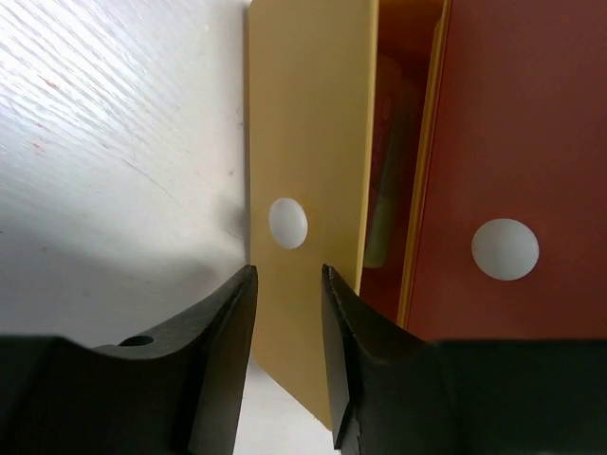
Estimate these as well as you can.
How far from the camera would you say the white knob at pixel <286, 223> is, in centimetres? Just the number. 15.9
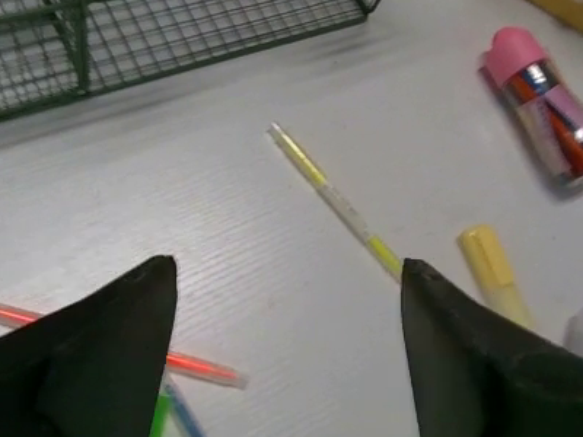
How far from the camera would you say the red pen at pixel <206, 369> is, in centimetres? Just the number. 32.2
